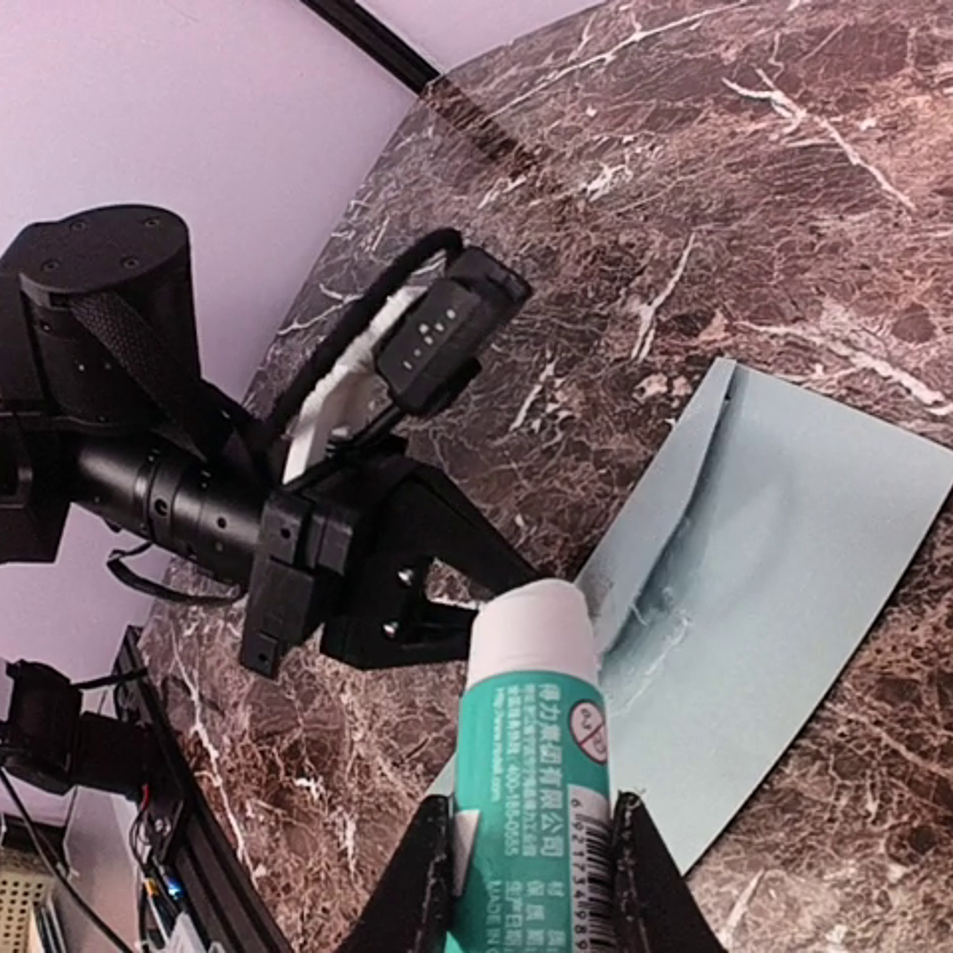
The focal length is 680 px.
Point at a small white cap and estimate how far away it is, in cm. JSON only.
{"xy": [535, 630], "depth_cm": 10.4}
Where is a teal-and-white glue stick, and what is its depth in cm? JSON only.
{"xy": [531, 789], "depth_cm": 8.2}
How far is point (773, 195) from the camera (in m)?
0.276
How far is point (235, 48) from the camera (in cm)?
59.6
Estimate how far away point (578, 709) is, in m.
0.094
